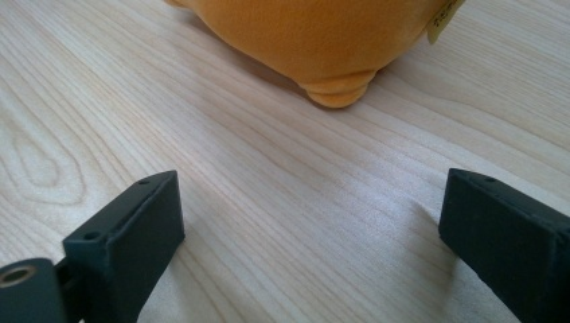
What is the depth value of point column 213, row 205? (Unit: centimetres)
10.4 cm
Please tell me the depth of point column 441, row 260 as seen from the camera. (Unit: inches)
3.8 in
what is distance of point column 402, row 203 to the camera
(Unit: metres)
0.104 m
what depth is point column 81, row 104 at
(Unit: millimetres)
125 mm
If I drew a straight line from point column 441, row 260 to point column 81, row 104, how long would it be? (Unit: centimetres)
15.3 cm
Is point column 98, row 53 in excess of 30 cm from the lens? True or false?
false
